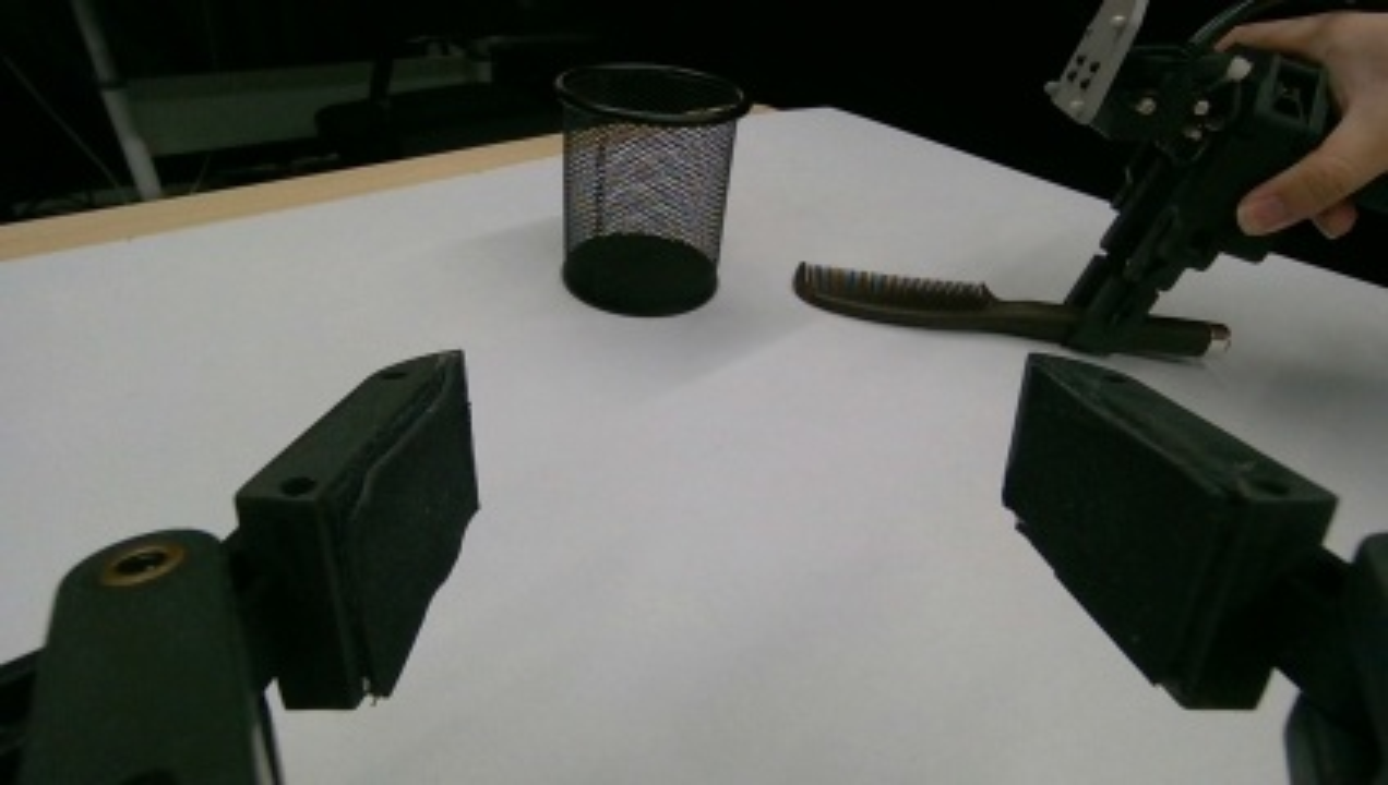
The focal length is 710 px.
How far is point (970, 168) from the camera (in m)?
0.600
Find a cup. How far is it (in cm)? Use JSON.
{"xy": [639, 184], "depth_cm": 31.3}
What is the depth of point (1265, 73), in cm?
27.5
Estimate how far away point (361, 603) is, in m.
0.069
